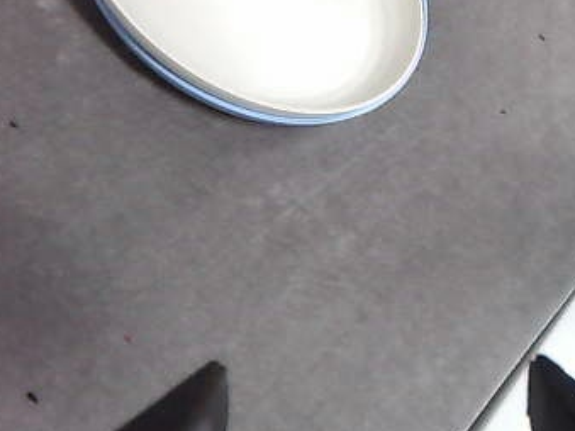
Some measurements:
what depth is the surface at (474, 409) at
Give it in cm.

~39.5 cm

How much is the distance from the surface at (357, 104) to the surface at (289, 280) (cm)?

~10.4 cm

Distance of the surface at (312, 109) from the lens (cm)?

~40.6 cm

Not the pixel distance, the real one: how far is the surface at (170, 4) from the surface at (311, 257) (cm)?

~15.3 cm

Find the distance between the surface at (289, 280) and the camera. Give it in cm.

~38.6 cm

Estimate the distance that separates the surface at (312, 109) and the surface at (141, 248). Give it in cm.

~11.4 cm

Taking 25 cm as the threshold, is the surface at (311, 257) beyond it from the camera? (Y/N)

Y

What is the distance between the camera and the surface at (141, 248) (cm)?

~36.6 cm

